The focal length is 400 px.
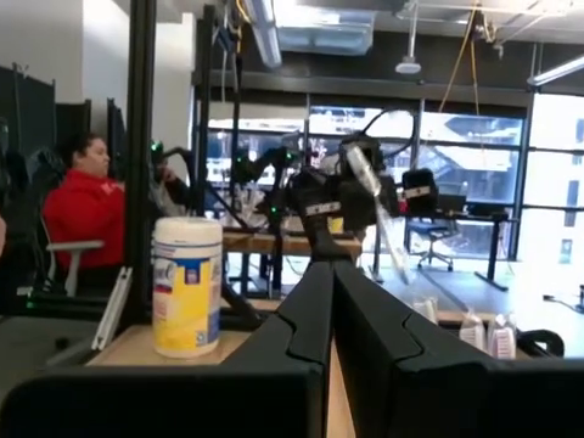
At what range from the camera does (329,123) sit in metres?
4.65

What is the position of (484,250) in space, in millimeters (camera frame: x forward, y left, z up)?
(4569, -2264, -364)

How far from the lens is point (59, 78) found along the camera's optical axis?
3432mm

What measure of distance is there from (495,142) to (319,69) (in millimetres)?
2288

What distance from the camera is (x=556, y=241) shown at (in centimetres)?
474.2

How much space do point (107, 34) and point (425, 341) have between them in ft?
14.47

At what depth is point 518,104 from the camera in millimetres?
4518

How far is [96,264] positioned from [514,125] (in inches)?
185.16

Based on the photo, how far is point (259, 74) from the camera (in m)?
4.53

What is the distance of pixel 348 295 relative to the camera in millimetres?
84

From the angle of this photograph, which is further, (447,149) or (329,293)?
(447,149)

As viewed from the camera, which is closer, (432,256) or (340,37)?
(340,37)

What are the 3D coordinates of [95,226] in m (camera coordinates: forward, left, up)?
(1.987, 0.978, -0.039)

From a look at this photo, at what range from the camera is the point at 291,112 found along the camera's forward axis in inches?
182.15

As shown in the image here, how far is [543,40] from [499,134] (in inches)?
43.75

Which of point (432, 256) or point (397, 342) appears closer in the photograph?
point (397, 342)

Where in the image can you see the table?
(232, 346)

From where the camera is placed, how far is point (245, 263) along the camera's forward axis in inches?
126.99
